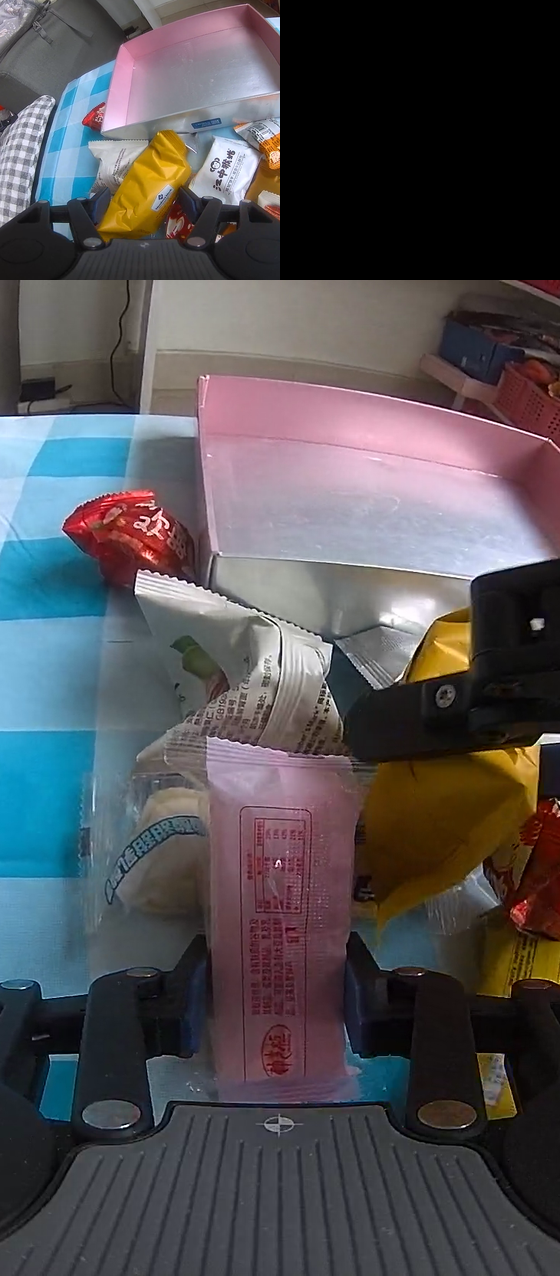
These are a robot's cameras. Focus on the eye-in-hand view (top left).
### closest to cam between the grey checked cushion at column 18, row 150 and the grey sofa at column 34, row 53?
grey checked cushion

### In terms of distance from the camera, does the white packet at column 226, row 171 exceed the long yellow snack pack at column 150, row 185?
Yes

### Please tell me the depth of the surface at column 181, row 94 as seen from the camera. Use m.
0.234

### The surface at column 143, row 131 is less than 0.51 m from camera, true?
Yes

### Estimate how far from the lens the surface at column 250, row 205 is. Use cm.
7.4

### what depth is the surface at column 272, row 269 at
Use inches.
1.2

